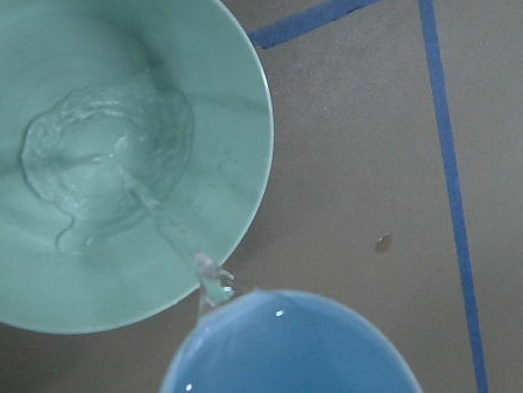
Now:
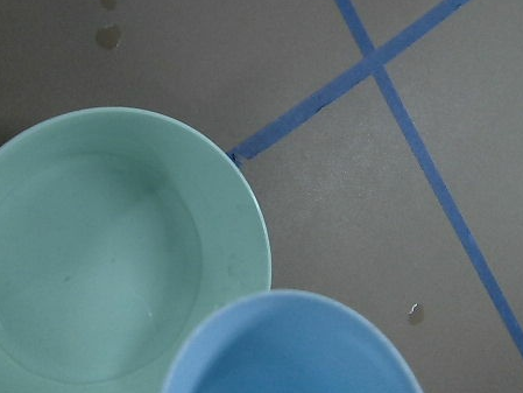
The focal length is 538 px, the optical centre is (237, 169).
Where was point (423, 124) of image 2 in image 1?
[449, 54]
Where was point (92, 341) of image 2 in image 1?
[58, 207]
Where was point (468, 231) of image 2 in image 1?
[456, 174]
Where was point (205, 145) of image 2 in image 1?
[230, 25]
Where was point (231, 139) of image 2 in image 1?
[250, 21]
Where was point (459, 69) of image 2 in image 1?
[503, 3]
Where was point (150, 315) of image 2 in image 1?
[125, 193]
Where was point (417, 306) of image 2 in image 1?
[387, 236]
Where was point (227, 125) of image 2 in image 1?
[250, 4]
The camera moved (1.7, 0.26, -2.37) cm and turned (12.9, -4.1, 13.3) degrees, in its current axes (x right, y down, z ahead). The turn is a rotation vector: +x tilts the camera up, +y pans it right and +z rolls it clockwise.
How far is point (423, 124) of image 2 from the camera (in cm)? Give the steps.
Match in image 1: (449, 54)
Lens distortion: small
Corrected for the turn = (449, 54) rotated by (-12.9, 4.1, -13.3) degrees = (468, 125)
Parallax in x = 468 - 423 = 45 px
Pixels from centre = 468 - 237 = 231 px
Depth = (focal length * move right - pixels from centre * move ahead) / parallax = (538 * 1.7 - 231 * (-2.37)) / 45 = (914.6 - (-547.47)) / 45 = 1462.07 / 45 = 32.5 cm
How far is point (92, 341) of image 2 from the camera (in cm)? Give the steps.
Match in image 1: (58, 207)
Lens distortion: small
Corrected for the turn = (58, 207) rotated by (-12.9, 4.1, -13.3) degrees = (120, 368)
Parallax in x = 120 - 92 = 28 px
Pixels from centre = 120 - 237 = -117 px
Depth = (focal length * move right - pixels from centre * move ahead) / parallax = (538 * 1.7 - (-117) * (-2.37)) / 28 = (914.6 - 277.29) / 28 = 637.31 / 28 = 22.8 cm
